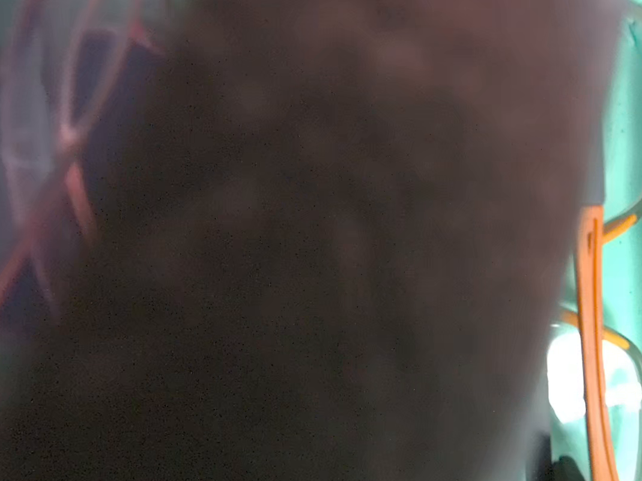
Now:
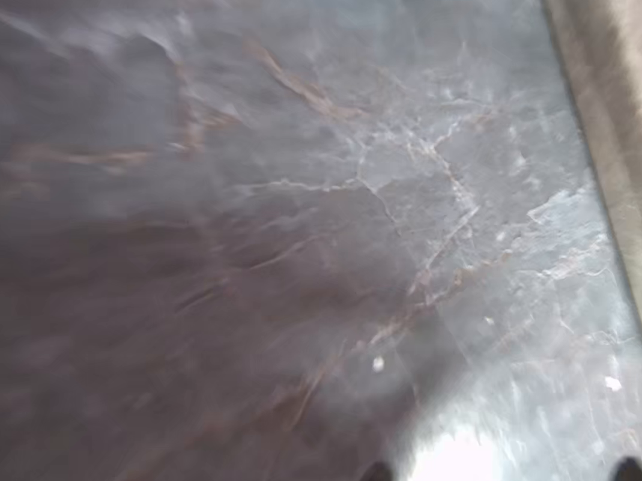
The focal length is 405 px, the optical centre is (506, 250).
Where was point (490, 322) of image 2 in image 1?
out of view
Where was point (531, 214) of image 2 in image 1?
out of view
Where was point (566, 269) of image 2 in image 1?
out of view
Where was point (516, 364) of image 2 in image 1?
out of view
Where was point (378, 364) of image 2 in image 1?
out of view
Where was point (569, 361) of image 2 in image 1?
out of view
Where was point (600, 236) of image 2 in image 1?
out of view
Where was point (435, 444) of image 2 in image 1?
out of view
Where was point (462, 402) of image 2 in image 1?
out of view
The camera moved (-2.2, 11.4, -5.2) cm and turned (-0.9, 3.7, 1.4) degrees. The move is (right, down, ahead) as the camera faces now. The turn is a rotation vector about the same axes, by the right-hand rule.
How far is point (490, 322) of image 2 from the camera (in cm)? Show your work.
Same point in image 1: out of view, so can't triangulate
Estimated depth ≈ 14.1 cm
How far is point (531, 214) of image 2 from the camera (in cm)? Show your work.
Same point in image 1: out of view, so can't triangulate
Estimated depth ≈ 15.2 cm
